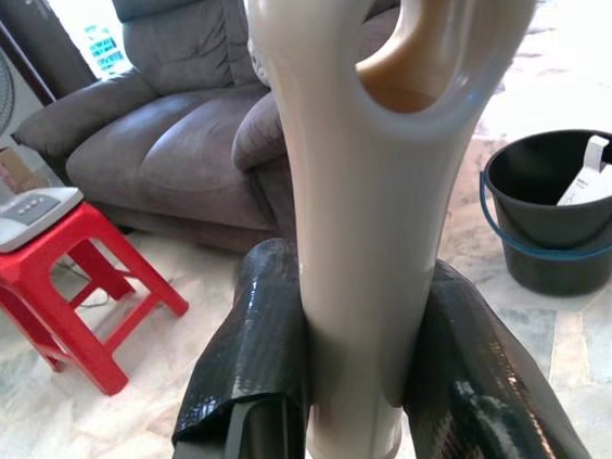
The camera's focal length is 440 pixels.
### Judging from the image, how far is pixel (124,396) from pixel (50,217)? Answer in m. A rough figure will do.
Around 0.46 m.

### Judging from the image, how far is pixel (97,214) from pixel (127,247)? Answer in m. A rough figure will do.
Around 0.11 m.

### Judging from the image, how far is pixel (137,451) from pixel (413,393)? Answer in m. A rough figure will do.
Around 1.05 m.

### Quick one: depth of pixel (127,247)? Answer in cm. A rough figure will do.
Around 113 cm.

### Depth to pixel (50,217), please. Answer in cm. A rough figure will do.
Around 102 cm.

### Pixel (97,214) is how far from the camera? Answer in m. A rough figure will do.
Around 1.07 m.

